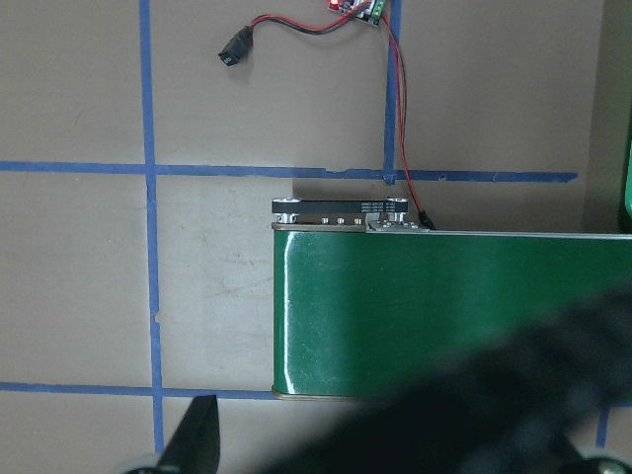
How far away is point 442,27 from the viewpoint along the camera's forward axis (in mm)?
436

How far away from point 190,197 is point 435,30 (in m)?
0.29

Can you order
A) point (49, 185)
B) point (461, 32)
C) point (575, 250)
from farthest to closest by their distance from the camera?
1. point (49, 185)
2. point (461, 32)
3. point (575, 250)

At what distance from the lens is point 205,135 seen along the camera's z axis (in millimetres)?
457

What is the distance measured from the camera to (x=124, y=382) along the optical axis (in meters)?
0.50

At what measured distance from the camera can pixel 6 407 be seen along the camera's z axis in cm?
50.8

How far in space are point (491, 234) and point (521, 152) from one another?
110 mm

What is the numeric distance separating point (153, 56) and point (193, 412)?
0.41m

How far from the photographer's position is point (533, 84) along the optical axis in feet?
1.45

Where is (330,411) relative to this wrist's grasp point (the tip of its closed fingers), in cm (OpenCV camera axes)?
(0.0, 13.0, 33.8)

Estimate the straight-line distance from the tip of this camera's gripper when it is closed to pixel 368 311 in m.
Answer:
0.25

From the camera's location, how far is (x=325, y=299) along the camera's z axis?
0.41 m

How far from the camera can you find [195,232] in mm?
472

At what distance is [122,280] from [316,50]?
1.007 feet

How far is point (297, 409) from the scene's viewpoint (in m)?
0.50

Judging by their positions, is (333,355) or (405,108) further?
(405,108)

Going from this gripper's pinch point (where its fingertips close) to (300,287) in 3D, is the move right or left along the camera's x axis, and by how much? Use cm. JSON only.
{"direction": "left", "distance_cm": 2.8}

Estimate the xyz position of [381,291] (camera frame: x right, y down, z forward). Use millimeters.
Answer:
(56, 47, 404)

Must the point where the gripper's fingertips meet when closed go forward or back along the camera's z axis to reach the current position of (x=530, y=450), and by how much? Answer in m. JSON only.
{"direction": "back", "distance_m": 0.034}

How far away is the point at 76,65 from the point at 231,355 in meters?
0.33

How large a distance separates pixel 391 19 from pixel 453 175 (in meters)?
0.16

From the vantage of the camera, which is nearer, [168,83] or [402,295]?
[402,295]

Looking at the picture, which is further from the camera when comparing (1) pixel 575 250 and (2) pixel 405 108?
(2) pixel 405 108

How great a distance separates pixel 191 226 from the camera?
471mm

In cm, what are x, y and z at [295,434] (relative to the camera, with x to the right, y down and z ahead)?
(-2.5, 21.6, 50.3)

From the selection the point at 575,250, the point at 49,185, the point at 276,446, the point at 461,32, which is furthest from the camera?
the point at 276,446

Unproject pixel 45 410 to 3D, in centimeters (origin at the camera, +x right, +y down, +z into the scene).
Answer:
(-30.3, 19.1, 50.7)
